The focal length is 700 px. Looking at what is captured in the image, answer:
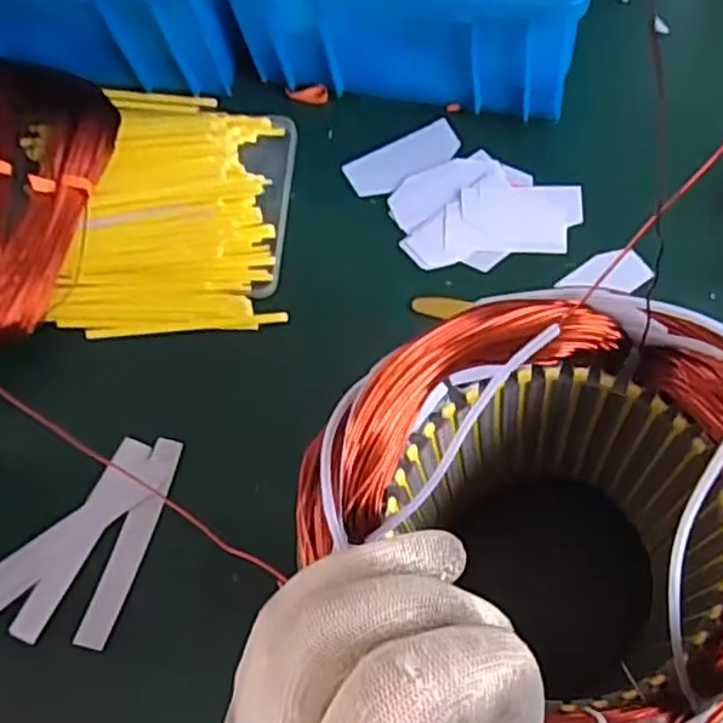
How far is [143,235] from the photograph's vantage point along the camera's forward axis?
0.434 metres

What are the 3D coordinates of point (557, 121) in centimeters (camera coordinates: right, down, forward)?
(12.4, -14.1, 44.7)

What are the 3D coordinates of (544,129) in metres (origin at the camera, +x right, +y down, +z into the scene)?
(0.116, -0.136, 0.447)

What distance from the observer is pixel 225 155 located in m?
0.463

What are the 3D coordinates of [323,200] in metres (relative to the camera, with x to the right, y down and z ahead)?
(-0.015, -0.088, 0.452)

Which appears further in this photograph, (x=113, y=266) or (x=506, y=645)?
(x=113, y=266)

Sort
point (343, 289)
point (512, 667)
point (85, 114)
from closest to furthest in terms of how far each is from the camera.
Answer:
point (512, 667)
point (343, 289)
point (85, 114)

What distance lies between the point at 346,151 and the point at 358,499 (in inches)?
12.49

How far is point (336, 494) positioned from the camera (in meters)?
0.188

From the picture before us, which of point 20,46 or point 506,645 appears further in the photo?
point 20,46

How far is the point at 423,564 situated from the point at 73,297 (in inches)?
12.51

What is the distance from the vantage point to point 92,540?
38.3 centimetres

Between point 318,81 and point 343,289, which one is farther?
point 318,81

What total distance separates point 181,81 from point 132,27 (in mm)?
39

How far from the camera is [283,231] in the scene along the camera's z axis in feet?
1.458

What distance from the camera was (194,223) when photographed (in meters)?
0.436

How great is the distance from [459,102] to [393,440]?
1.024ft

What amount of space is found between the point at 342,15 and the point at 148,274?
0.576 feet

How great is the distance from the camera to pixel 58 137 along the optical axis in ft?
1.528

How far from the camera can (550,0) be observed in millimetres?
382

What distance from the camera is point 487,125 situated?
456 mm

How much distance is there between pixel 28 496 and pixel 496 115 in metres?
0.347

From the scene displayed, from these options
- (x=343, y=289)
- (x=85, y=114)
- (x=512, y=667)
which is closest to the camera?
(x=512, y=667)
